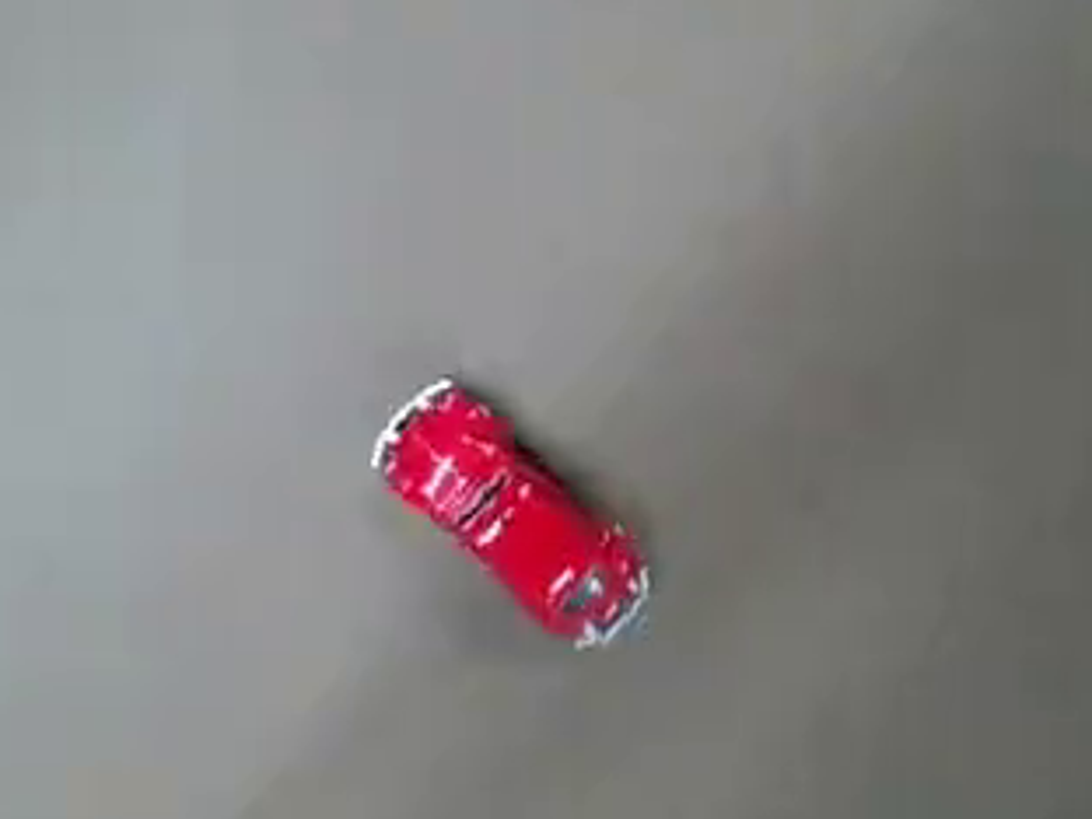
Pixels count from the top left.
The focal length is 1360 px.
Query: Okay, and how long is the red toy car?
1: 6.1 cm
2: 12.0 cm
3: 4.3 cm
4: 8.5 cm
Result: 2
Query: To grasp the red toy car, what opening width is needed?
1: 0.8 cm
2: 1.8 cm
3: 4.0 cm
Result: 3
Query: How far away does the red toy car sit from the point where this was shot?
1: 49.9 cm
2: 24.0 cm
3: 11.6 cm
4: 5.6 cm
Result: 1
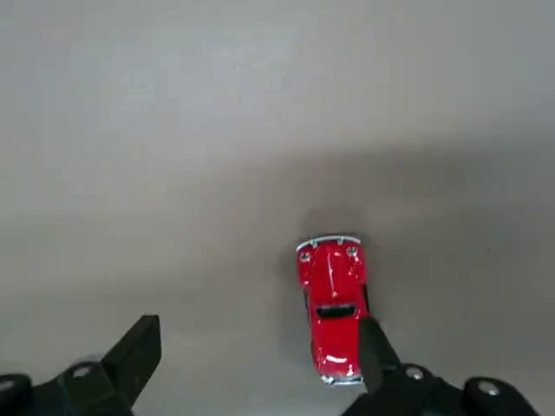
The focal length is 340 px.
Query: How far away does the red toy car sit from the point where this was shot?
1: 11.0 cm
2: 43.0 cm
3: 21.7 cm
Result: 3
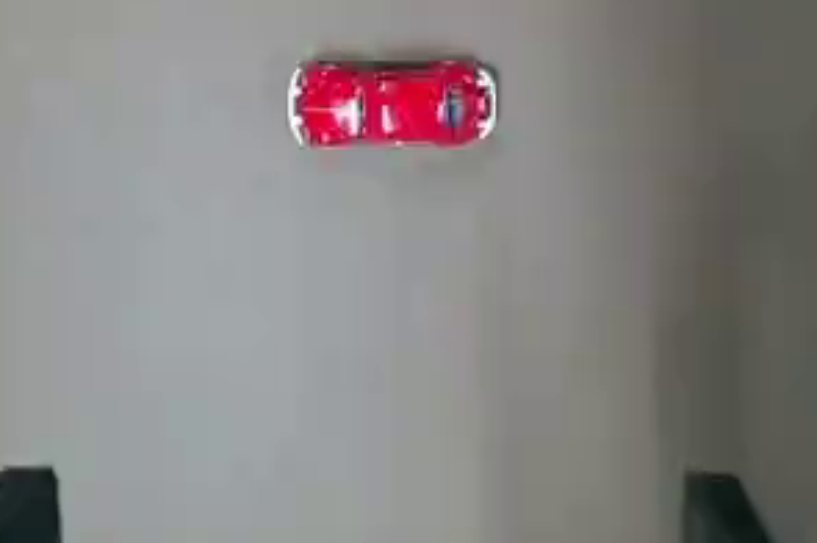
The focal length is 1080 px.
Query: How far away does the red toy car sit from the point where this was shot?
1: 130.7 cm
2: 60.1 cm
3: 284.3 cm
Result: 2
